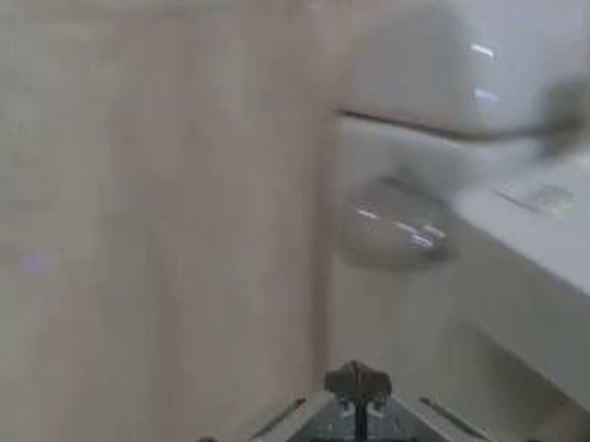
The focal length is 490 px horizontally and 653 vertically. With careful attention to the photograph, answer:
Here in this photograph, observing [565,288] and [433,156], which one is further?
[433,156]

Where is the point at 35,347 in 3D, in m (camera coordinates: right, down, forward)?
(-0.159, 0.059, 0.312)

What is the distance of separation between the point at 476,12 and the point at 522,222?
12.2 centimetres

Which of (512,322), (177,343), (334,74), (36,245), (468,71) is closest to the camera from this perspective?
(512,322)

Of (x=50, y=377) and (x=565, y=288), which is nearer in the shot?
(x=565, y=288)

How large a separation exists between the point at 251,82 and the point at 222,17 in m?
0.04

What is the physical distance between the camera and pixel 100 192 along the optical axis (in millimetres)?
323

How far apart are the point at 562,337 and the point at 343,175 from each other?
214mm

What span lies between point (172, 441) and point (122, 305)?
8.3 centimetres

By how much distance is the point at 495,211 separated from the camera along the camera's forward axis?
0.663ft

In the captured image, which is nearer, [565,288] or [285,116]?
[565,288]

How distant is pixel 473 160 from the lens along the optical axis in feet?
0.89

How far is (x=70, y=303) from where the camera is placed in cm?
31.9

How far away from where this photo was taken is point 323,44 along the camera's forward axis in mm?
389

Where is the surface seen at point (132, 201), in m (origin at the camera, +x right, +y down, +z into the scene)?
(-0.107, -0.009, 0.332)

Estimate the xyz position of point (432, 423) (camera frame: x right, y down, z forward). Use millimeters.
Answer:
(40, 44, 138)

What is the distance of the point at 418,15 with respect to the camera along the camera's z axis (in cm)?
29.3

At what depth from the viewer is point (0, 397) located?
305mm

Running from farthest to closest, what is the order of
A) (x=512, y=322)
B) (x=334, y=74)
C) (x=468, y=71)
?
(x=334, y=74) > (x=468, y=71) > (x=512, y=322)

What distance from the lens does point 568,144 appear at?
285mm

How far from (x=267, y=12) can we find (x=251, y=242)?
0.423 feet

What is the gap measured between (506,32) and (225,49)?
19.0 centimetres

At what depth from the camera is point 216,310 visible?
1.186 ft
